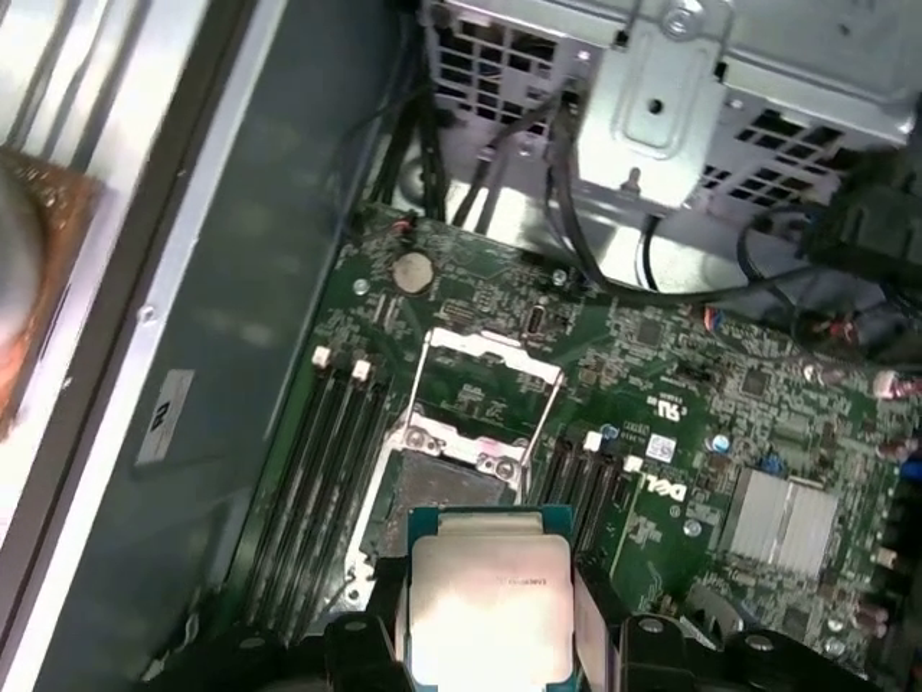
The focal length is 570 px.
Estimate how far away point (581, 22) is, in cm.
21.9
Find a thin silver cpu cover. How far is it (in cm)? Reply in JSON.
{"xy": [491, 597], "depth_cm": 14.9}
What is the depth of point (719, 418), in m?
0.285
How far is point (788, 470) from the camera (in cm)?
28.2
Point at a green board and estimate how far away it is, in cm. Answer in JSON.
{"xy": [649, 375], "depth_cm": 28.7}
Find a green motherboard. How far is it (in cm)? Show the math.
Pixel: (680, 443)
Edge pixels: (285, 405), (865, 593)
Span in pixels = sqrt((865 - 285)^2 + (593 - 405)^2) = 610 px
Actual span ≈ 30.1 cm
Depth = focal length * actual span / span in pixels = 570 * 30.1 / 610 = 28.1 cm
